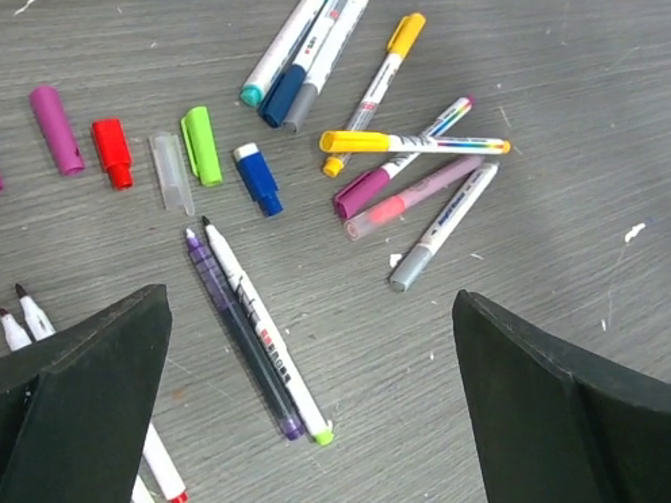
nearest pick (the surface at (391, 95), the surface at (14, 265)) = surface at (14, 265)
the surface at (53, 215) compared to the surface at (321, 50), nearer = surface at (53, 215)
the surface at (187, 285) observed depth (cm) = 26.6
range to the surface at (520, 211) (cm) = 38.2
